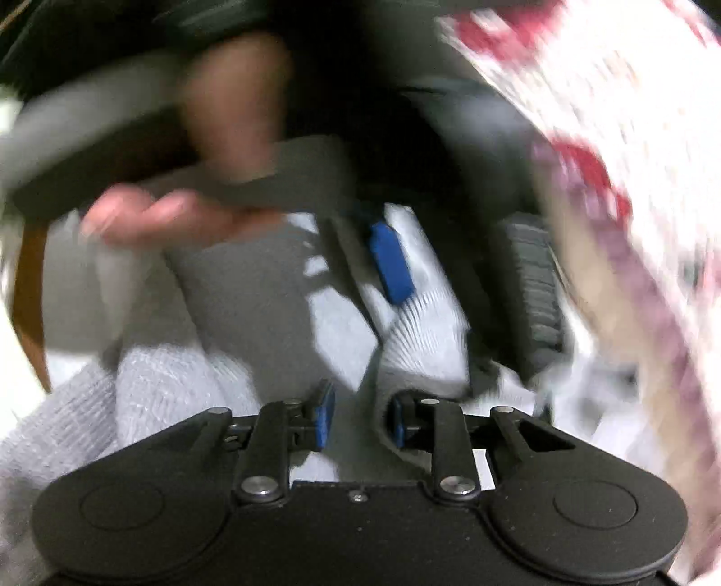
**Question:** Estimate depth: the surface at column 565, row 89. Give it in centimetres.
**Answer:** approx. 36.2 cm

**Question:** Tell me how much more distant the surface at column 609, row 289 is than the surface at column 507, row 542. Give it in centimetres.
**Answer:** approx. 35.2 cm

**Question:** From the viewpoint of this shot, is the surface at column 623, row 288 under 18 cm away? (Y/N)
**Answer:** N

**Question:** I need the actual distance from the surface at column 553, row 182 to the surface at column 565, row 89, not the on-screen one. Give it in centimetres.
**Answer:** approx. 16.2 cm

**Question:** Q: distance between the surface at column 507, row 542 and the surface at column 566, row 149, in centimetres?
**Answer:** approx. 53.4 cm

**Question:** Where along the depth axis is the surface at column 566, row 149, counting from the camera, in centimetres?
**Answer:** approx. 39.5 cm

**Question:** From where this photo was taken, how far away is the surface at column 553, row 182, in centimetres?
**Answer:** approx. 42.6 cm

